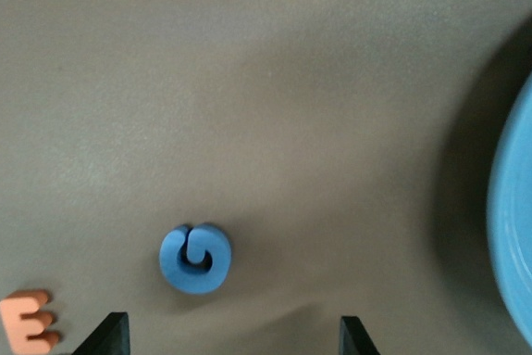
jaw alignment to the blue plate at <518, 213> ... right 11.6 centimetres and up 5.7 centimetres
forward TCP travel left to the orange foam letter at <25, 323> ... 1.0 centimetres
left or right from the gripper to the orange foam letter at <25, 323> ... left
depth to the blue plate at <518, 213> ... 14.4 centimetres
